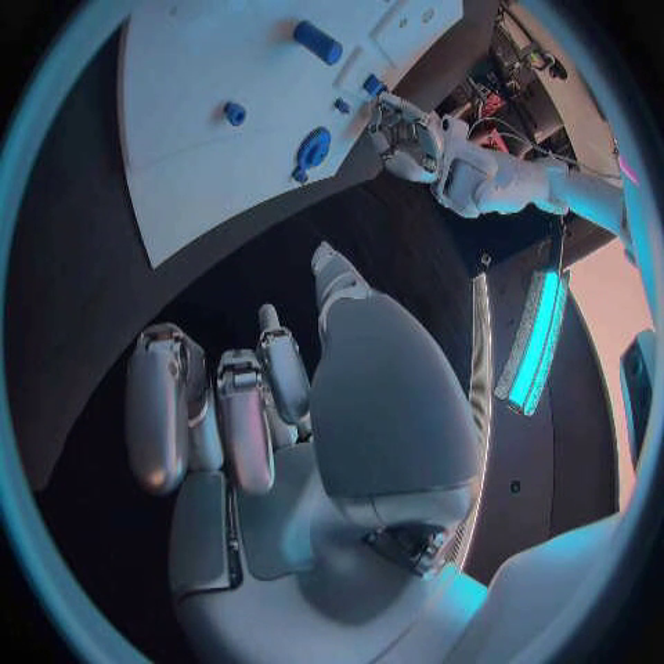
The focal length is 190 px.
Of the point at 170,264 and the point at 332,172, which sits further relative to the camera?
the point at 332,172

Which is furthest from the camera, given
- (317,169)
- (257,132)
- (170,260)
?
(317,169)

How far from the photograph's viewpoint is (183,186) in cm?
11.9

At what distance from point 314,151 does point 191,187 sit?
0.179 meters

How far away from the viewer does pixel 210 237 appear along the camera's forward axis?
0.753 feet

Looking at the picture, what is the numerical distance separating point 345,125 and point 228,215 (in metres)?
0.221

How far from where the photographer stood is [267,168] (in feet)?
0.660

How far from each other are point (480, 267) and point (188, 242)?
3.257 metres

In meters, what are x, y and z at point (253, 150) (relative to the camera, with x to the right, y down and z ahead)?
(-0.079, -0.158, 0.157)

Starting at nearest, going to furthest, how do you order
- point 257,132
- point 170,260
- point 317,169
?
point 257,132
point 170,260
point 317,169

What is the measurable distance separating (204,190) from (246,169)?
0.056 metres

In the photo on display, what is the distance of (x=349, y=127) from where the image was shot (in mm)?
251

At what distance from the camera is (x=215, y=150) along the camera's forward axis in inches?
4.65

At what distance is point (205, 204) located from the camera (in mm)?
163

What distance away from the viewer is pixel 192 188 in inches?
5.18

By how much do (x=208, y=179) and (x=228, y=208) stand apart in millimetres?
66

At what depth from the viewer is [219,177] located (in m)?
0.150

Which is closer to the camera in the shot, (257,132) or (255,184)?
(257,132)

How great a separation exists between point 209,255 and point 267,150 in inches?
6.43

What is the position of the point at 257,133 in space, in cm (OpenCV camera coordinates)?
(-6.9, -16.0, 14.0)

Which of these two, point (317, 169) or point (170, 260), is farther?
point (317, 169)

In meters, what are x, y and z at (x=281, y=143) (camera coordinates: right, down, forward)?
(-0.055, -0.184, 0.179)

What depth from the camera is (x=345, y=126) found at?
24.0 cm
